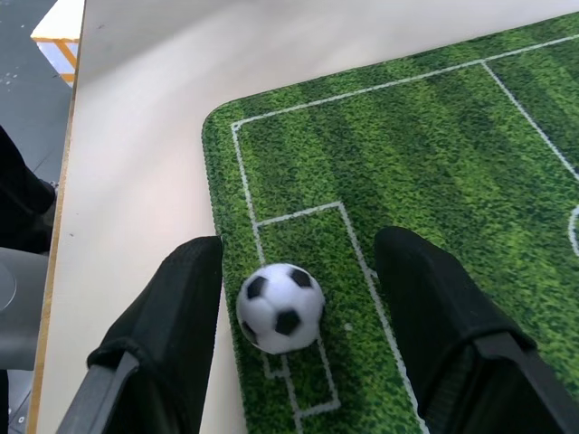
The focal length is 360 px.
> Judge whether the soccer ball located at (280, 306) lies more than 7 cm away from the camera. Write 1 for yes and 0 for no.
1
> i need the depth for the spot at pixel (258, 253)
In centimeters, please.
11.6 cm from the camera.
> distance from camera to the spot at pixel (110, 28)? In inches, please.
Its depth is about 7.8 in.
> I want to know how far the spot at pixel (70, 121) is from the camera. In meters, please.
That's 0.160 m.
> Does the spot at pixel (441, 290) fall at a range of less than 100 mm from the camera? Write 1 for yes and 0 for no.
1
